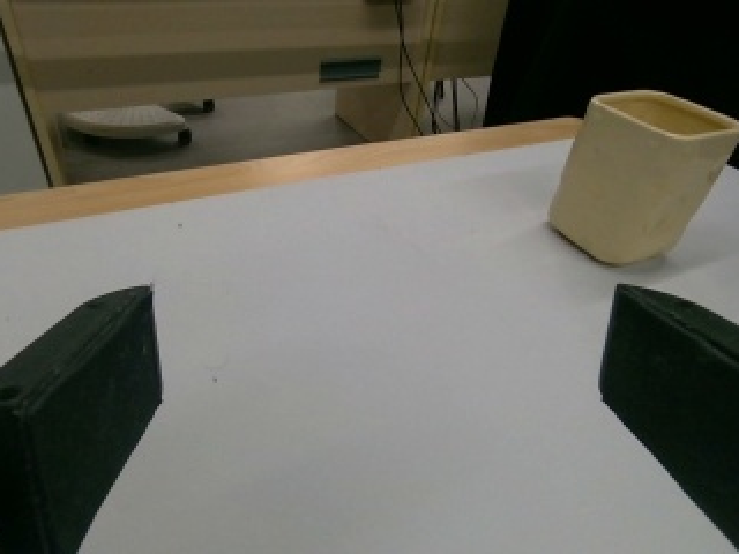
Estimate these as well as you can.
<question>How far apart are pixel 368,243 and pixel 132,474 in real space, point to point in cm? Round it.</question>
<answer>about 23 centimetres</answer>
<question>Please estimate how far pixel 437,98 lies from pixel 428,100. I need it in cm. Round it.</question>
<answer>about 10 centimetres</answer>
<question>distance camera pixel 428,100
I need it in cm. Round it.</question>
<answer>about 173 centimetres</answer>
<question>Of pixel 132,474 and pixel 227,285, which sits deeper in the scene?</question>
<answer>pixel 227,285</answer>
